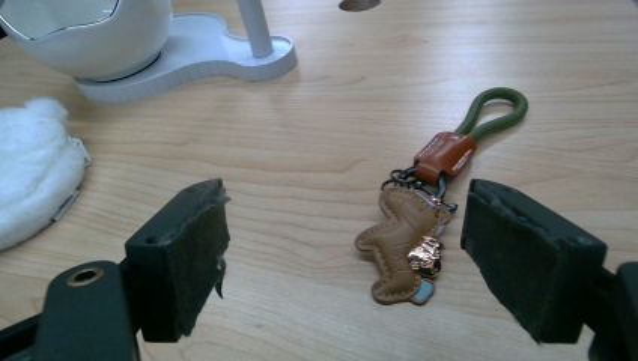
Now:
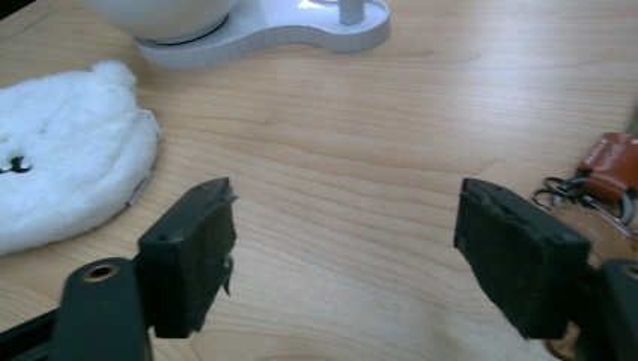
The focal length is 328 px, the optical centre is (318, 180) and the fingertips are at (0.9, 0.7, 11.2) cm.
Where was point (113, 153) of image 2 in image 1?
[39, 175]
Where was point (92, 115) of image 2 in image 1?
[20, 144]
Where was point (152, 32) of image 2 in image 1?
[88, 71]
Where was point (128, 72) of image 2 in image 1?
[60, 107]
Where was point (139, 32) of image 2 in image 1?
[75, 72]
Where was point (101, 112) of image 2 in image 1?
[29, 141]
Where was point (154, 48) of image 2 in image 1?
[90, 86]
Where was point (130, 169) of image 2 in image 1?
[54, 188]
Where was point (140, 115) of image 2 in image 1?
[69, 142]
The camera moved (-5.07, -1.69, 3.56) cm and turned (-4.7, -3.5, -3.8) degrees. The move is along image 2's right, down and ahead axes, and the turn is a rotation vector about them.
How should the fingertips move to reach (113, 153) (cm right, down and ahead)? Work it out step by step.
In image 1: (39, 175)
Lens distortion: small
Corrected for the turn = (39, 175) rotated by (4.7, 3.5, 3.8) degrees = (72, 132)
Parallax in x = 72 − 113 = -41 px
Pixels from centre = 72 − 318 = -246 px
Depth = (focal length × move right − pixels from centre × move ahead) ÷ parallax = (328 × (-5.07) − (-246) × 3.56) ÷ (-41) = (-1662.96 − (-875.76)) ÷ (-41) = -787.2 ÷ (-41) = 19.2 cm
Right of the camera = (x − centre x) × depth ÷ focal length = (113 − 318) × 19.2 ÷ 328 = -12.0 cm
Down from the camera = (y − centre y) × depth ÷ focal length = (153 − 180) × 19.2 ÷ 328 = -1.6 cm
From the fingertips = (right, down, depth) − fingertips = (-12.0, -1.6, 19.2) − (0.9, 0.7, 11.2) = (-12.9, -2.3, 8.0) cm
Between the fingers? no
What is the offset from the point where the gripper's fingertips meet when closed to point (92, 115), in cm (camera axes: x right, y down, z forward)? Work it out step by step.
In image 1: (20, 144)
Lens distortion: small
Corrected for the turn = (20, 144) rotated by (4.7, 3.5, 3.8) degrees = (55, 101)
Parallax in x = 55 − 92 = -37 px
Pixels from centre = 55 − 318 = -263 px
Depth = (focal length × move right − pixels from centre × move ahead) ÷ parallax = (328 × (-5.07) − (-263) × 3.56) ÷ (-37) = (-1662.96 − (-936.28)) ÷ (-37) = -726.68 ÷ (-37) = 19.6 cm
Right of the camera = (x − centre x) × depth ÷ focal length = (92 − 318) × 19.6 ÷ 328 = -13.5 cm
Down from the camera = (y − centre y) × depth ÷ focal length = (115 − 180) × 19.6 ÷ 328 = -3.9 cm
From the fingertips = (right, down, depth) − fingertips = (-13.5, -3.9, 19.6) − (0.9, 0.7, 11.2) = (-14.4, -4.6, 8.4) cm
Between the fingers? no
